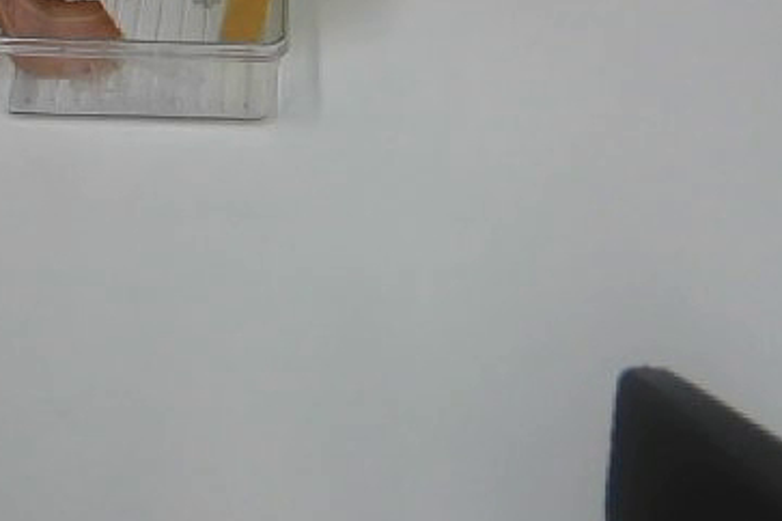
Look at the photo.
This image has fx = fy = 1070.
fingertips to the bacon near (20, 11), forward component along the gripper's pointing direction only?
I'd say 35.4cm.
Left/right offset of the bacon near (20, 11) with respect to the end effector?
Should be 8.8cm to the left.
